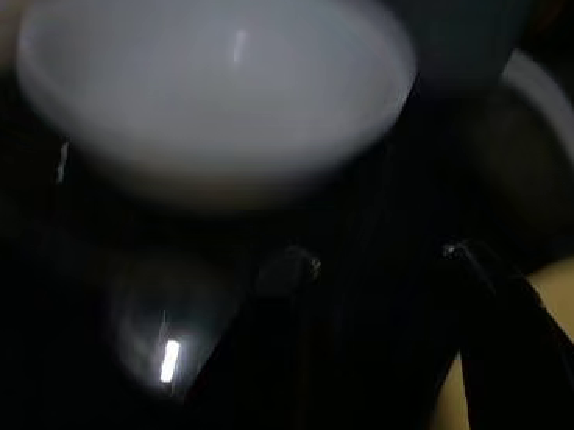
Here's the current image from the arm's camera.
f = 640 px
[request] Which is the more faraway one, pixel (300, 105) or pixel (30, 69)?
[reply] The more distant is pixel (300, 105).
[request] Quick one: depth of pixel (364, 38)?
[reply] 11.9 inches.
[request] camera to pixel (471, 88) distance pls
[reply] 14.8 inches from the camera.
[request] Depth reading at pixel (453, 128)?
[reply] 13.5 inches.
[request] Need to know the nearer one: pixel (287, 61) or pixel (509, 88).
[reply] Pixel (287, 61) is in front.
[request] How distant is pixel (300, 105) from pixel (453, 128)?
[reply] It's about 3.8 inches.
